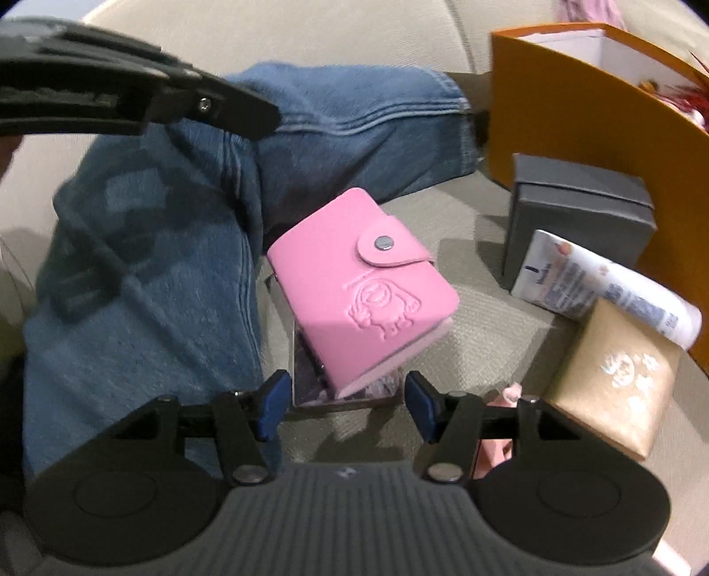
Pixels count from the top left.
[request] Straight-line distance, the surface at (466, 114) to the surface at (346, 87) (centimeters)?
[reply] Going straight from the surface at (466, 114) to the surface at (346, 87) covers 10.0cm.
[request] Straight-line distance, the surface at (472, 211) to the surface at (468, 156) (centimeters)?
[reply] Going straight from the surface at (472, 211) to the surface at (468, 156) covers 5.2cm.
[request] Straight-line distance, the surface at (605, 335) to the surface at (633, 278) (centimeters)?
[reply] Going straight from the surface at (605, 335) to the surface at (633, 278) covers 3.6cm.
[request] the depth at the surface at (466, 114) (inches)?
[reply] The range from the camera to the surface at (466, 114) is 8.9in.
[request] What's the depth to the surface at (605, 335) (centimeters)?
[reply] Seen from the camera, the surface at (605, 335) lies at a depth of 11.7cm.
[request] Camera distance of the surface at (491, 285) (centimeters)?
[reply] The depth of the surface at (491, 285) is 19.3cm.
